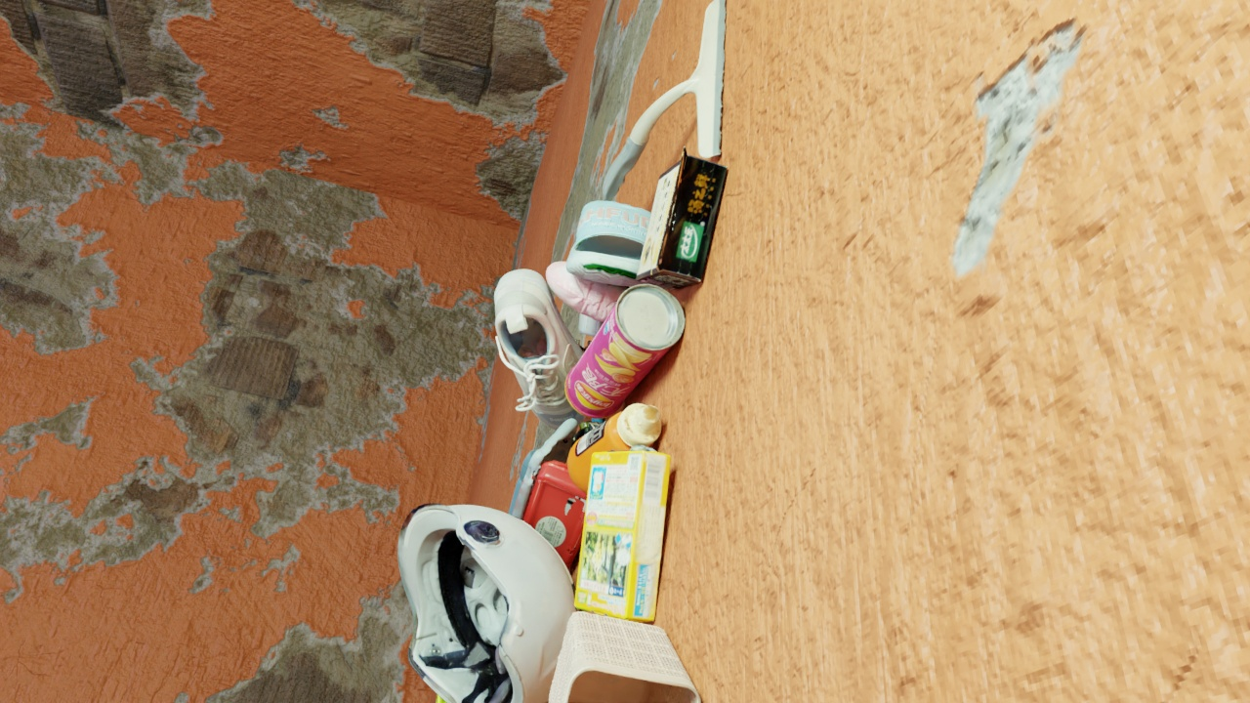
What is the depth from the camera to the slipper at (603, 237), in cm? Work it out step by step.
Opposite edges: (618, 202), (597, 282)
Physical span across the view ≈ 9.4 cm
Apparent span = sqrt((618 - 597)^2 + (282 - 202)^2) = 83 px
Focal length ≈ 900 px
Distance = focal length * physical span / apparent span = 900 * 9.4 / 83 = 101.9 cm
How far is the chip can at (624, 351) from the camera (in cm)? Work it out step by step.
Opposite edges: (671, 294), (571, 405)
Physical span across the view ≈ 15.6 cm
Apparent span = sqrt((671 - 571)^2 + (405 - 294)^2) = 149 px
Distance = focal length * physical span / apparent span = 900 * 15.6 / 149 = 94.2 cm
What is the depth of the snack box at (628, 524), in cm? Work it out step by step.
Opposite edges: (634, 448), (615, 617)
Physical span across the view ≈ 14.7 cm
Apparent span = sqrt((634 - 615)^2 + (617 - 448)^2) = 170 px
Distance = focal length * physical span / apparent span = 900 * 14.7 / 170 = 77.8 cm
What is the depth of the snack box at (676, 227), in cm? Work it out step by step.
Opposite edges: (697, 157), (668, 286)
Physical span across the view ≈ 12.6 cm
Apparent span = sqrt((697 - 668)^2 + (286 - 157)^2) = 132 px
Distance = focal length * physical span / apparent span = 900 * 12.6 / 132 = 85.9 cm
